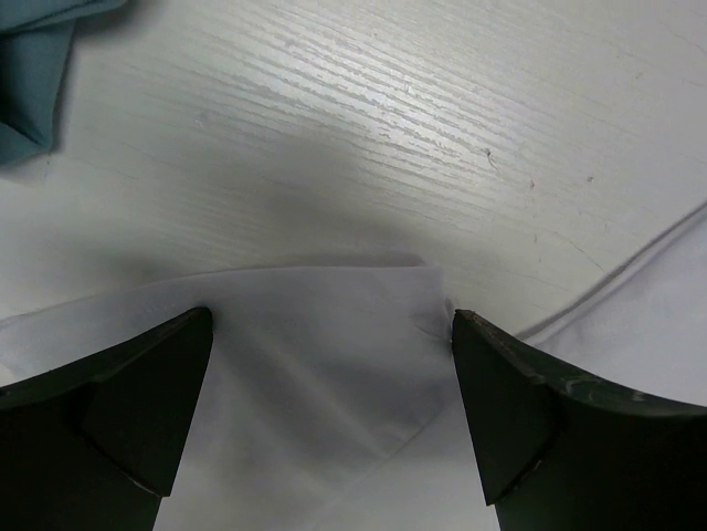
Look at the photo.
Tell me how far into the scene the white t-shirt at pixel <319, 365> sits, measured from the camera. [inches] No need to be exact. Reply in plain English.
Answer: About 6 inches.
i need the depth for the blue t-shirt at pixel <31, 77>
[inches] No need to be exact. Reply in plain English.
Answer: 5 inches, roughly.
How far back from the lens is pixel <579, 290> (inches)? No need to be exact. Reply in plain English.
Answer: Its depth is about 6 inches.
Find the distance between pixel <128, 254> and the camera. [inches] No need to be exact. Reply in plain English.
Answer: Depth: 6 inches.
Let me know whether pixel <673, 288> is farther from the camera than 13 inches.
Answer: No.
